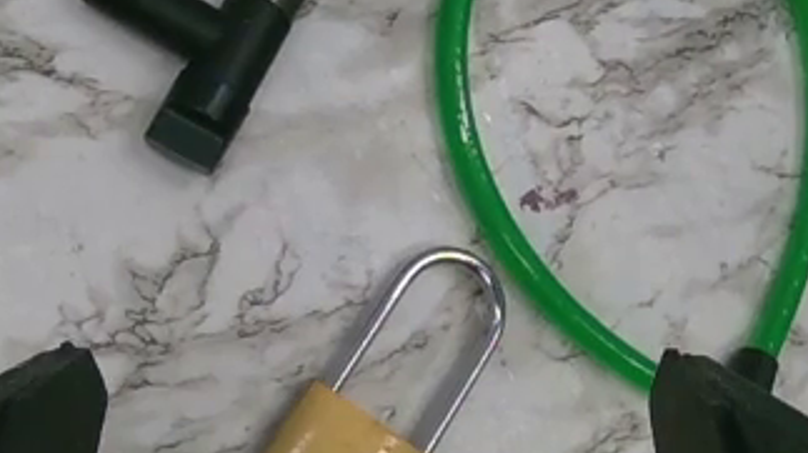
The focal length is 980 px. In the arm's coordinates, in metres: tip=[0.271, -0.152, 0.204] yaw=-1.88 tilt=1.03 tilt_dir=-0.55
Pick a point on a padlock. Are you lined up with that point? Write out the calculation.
Padlock: at (373, 391)
Spot straight below the gripper: (186, 367)
Error right in the picture ≈ 0.066 m
Error up in the picture ≈ -0.009 m
Picture right, in the arm's axes = (cos(yaw), sin(yaw)) = (cos(-1.88), sin(-1.88)) = (-0.304, -0.953)
Picture up, in the arm's axes = (-sin(yaw), cos(yaw)) = (0.953, -0.304)
Move = error right × picture right + error up × picture up = 0.066 × (-0.304, -0.953) + (-0.009) × (0.953, -0.304) = (-0.029, -0.060) m
Target = tip + move = (0.271, -0.152) + (-0.029, -0.060) = (0.242, -0.212) m
Distance to move = √((-0.029)² + (-0.060)²) = 0.067 m
Lined up (within 0.02 m)? 0.067 ≥ 0.02, so no
